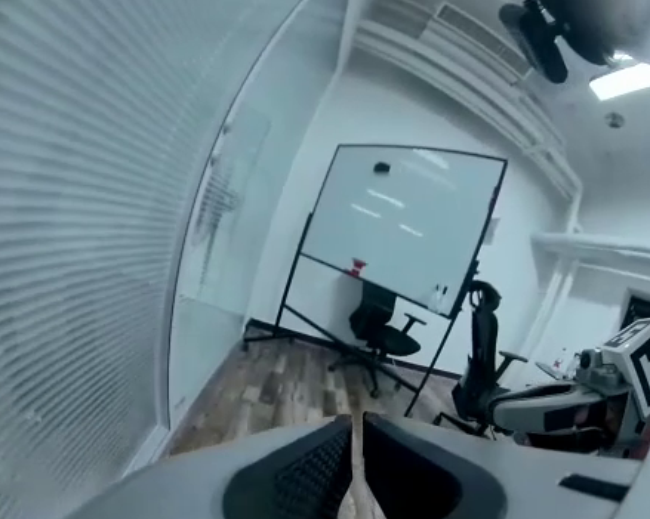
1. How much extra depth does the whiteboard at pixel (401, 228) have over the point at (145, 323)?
0.70 m
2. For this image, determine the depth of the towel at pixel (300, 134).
I can't tell, because I don't see any towel.
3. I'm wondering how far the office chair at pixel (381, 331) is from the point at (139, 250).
1.63 m
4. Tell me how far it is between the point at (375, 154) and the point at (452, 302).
1.09 m
